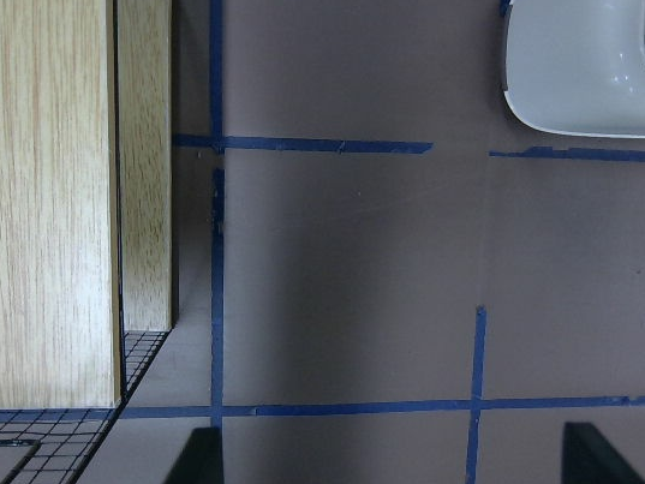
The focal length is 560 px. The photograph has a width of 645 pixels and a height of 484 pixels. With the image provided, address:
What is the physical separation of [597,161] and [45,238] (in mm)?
450

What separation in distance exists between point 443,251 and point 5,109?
35.0cm

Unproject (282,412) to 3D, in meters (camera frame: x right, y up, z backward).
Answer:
(-0.036, -0.155, -0.510)

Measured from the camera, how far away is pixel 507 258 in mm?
505

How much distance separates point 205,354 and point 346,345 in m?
0.125

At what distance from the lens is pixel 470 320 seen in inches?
20.11

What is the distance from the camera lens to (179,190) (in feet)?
1.544

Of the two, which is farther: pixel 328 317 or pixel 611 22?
pixel 328 317

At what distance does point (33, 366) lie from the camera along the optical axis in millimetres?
320

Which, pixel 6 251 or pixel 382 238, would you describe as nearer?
pixel 6 251

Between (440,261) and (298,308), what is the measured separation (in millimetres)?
134

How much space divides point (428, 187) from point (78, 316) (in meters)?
0.300

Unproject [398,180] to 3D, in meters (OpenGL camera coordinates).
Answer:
(0.067, 0.054, -0.485)

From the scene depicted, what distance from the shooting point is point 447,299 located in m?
0.506

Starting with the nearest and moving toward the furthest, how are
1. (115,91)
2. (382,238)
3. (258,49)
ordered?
1. (115,91)
2. (258,49)
3. (382,238)

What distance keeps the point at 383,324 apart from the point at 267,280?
113 millimetres

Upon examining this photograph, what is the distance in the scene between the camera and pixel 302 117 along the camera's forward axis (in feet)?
1.543

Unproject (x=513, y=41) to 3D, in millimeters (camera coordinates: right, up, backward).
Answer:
(156, 164, -447)

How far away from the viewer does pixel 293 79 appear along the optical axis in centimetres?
46.5

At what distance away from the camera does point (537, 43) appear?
408 millimetres

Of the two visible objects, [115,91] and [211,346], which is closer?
[115,91]

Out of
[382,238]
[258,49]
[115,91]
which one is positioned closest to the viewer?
[115,91]

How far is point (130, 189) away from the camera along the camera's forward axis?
1.496 feet
